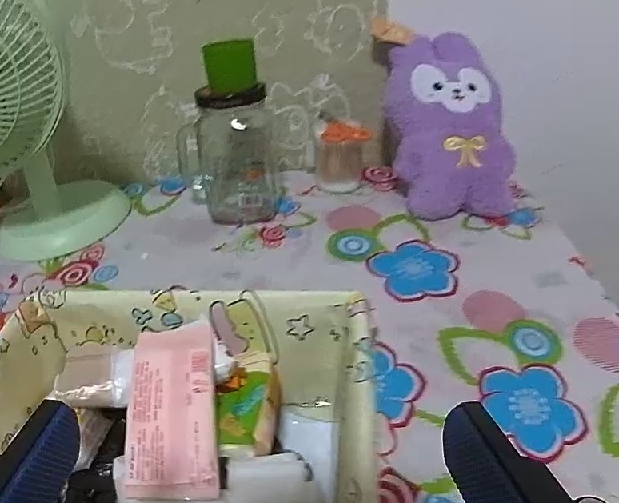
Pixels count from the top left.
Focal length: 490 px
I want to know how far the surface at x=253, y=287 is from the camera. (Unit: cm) It's roughly 42.0 centimeters from the lens.
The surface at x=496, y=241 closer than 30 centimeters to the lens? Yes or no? no
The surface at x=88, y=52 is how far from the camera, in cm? Around 53.9 centimeters.
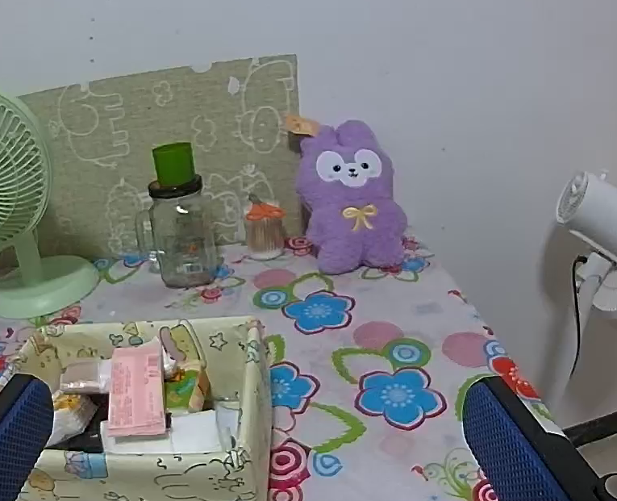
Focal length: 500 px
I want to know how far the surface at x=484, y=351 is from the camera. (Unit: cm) It's roughly 47.6 centimeters from the lens.
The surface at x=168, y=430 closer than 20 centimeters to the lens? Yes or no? no
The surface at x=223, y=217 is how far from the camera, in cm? Around 76.8 centimeters.
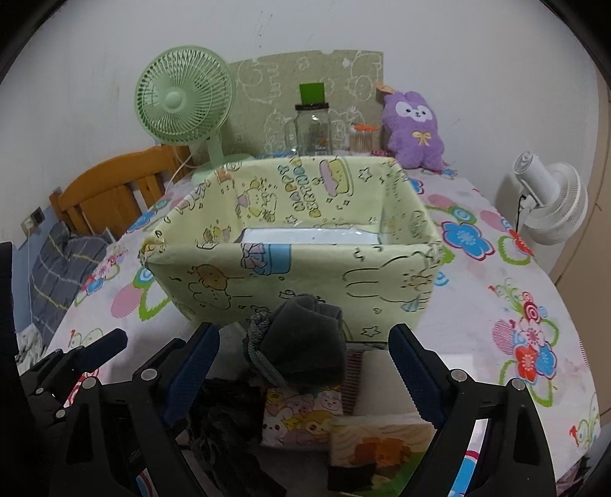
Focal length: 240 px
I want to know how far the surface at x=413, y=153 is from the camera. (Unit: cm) It's roughly 41.9 centimeters from the lens.
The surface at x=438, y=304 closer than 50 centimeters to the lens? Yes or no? yes
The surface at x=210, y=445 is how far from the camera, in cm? Around 8.7 centimeters.
